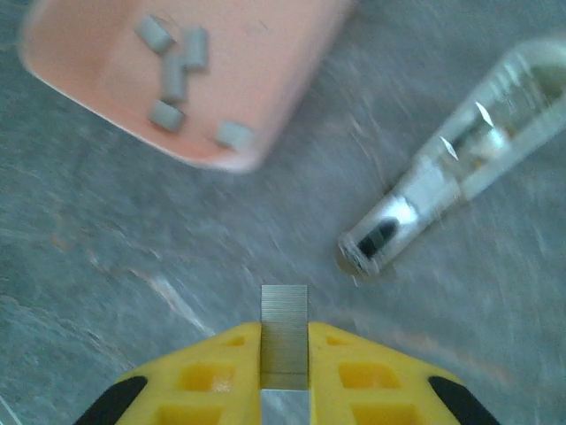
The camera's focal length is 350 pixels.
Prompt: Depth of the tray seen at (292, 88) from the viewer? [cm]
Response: 18.0

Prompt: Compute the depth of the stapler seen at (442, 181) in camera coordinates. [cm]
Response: 14.1

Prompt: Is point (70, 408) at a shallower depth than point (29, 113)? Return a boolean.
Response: True

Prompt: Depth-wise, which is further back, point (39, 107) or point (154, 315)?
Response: point (39, 107)

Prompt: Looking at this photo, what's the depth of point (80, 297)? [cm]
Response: 19.3

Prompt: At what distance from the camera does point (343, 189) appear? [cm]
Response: 17.0

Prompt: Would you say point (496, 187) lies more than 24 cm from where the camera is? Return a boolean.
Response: False

